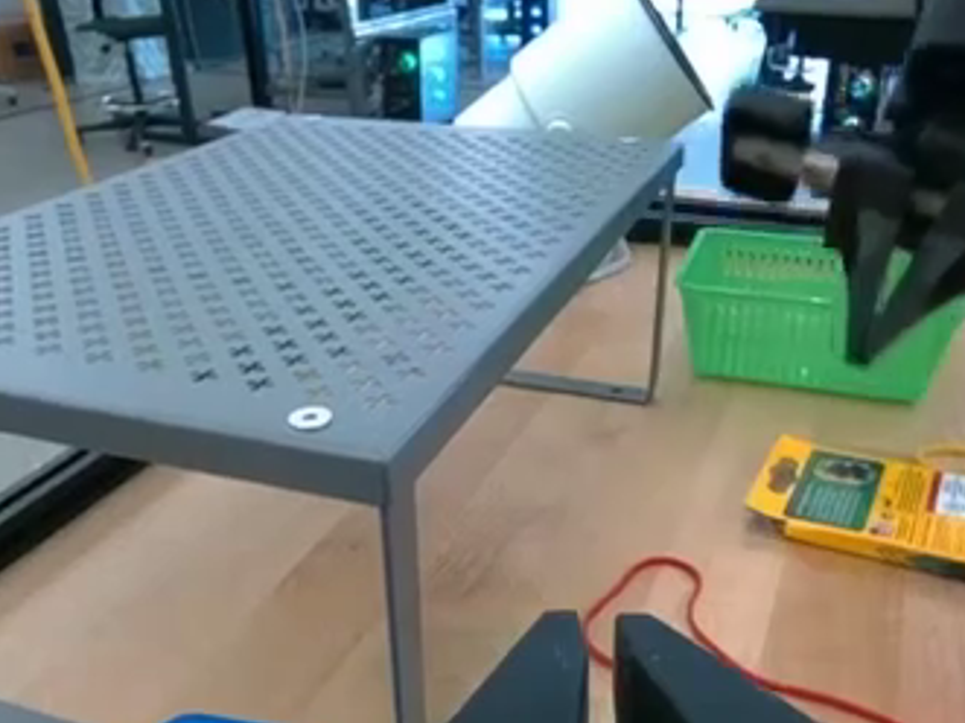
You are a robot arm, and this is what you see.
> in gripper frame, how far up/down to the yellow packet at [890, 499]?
9.3 cm down.
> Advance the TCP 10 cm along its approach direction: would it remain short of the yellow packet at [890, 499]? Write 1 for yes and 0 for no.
1
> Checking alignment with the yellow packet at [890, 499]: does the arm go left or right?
Right.
